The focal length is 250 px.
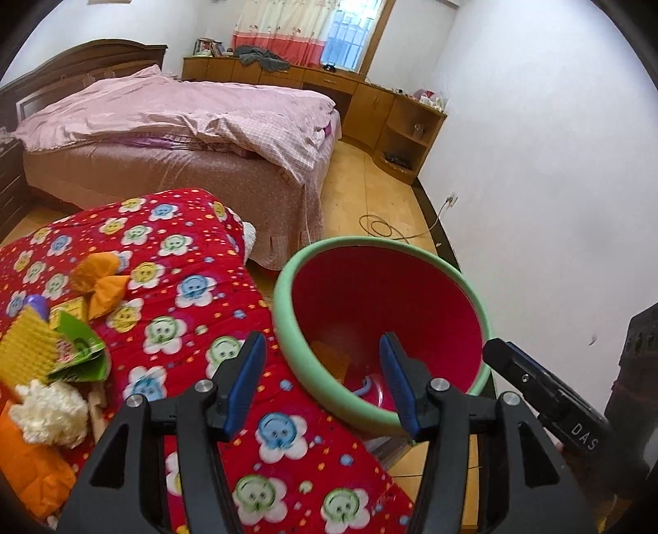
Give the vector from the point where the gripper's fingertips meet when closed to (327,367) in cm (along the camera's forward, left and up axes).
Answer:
(28.4, -0.2, -12.9)

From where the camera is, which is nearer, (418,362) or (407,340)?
(418,362)

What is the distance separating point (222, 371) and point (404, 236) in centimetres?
155.4

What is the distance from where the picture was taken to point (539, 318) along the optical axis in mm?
662

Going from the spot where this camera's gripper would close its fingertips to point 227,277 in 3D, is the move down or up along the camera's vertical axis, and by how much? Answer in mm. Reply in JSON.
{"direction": "up", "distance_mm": 29}

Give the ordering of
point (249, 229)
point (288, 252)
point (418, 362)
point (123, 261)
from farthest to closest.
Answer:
point (288, 252), point (249, 229), point (123, 261), point (418, 362)

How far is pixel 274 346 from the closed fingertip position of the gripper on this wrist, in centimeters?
8.4

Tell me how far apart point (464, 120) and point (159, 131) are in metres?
1.891

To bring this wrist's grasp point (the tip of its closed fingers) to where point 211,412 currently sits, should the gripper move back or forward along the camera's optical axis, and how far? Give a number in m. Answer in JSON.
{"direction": "back", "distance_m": 0.066}

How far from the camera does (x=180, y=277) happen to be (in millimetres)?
215

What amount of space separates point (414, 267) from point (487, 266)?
3.158 ft

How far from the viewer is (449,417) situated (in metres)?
0.060

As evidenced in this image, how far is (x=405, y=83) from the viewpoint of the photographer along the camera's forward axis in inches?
93.51

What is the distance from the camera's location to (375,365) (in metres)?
0.435

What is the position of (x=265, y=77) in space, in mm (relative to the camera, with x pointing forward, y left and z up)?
(2237, 702, 2254)

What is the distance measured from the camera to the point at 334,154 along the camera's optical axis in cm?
227.5

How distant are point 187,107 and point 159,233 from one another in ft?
3.370

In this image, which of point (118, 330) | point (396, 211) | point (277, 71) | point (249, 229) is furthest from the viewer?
point (277, 71)

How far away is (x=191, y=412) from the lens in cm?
6.0

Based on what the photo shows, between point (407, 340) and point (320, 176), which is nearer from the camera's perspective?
point (407, 340)

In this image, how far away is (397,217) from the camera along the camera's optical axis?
5.529 ft

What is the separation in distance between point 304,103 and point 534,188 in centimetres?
130.5

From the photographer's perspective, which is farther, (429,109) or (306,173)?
(429,109)

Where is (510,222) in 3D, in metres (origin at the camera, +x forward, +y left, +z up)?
(0.926, -0.851, 0.230)

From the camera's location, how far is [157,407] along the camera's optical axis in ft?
0.205

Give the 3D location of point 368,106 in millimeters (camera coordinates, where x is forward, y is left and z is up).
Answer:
(2311, -467, 1807)

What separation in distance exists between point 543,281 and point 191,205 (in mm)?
1069
